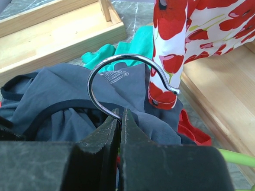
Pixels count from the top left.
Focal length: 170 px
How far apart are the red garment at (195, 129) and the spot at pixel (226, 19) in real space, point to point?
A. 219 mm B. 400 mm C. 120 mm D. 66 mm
A.

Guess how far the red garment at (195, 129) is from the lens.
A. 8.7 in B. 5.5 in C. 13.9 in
C.

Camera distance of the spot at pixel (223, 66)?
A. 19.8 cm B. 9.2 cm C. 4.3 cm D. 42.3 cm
D.

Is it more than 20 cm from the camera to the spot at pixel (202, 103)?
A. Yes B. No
A.

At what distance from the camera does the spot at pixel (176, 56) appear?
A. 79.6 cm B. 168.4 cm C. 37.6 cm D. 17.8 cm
D.

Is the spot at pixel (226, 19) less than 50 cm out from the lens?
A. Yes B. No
A.

